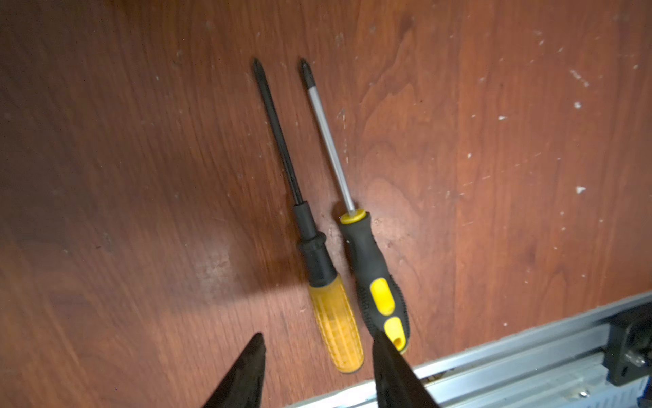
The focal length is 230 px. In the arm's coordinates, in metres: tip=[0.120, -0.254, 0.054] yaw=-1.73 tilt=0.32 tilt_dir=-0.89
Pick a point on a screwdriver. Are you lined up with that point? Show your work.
Screwdriver: at (383, 309)
Going straight down, the gripper lands at: (310, 290)
Error right in the picture: about 0.039 m
Error up in the picture: about -0.010 m
Picture right, in the arm's axes = (cos(yaw), sin(yaw)) = (cos(-1.73), sin(-1.73)) = (-0.159, -0.987)
Picture up, in the arm's axes = (-sin(yaw), cos(yaw)) = (0.987, -0.159)
Move = error right * picture right + error up * picture up = 0.039 * (-0.159, -0.987) + (-0.010) * (0.987, -0.159) = (-0.016, -0.037) m
Target = tip + move = (0.120, -0.254) + (-0.016, -0.037) = (0.104, -0.291) m
Length of the move = sqrt((-0.016)^2 + (-0.037)^2) = 0.040 m
Lined up (within 0.02 m)? 0.040 >= 0.02, so no
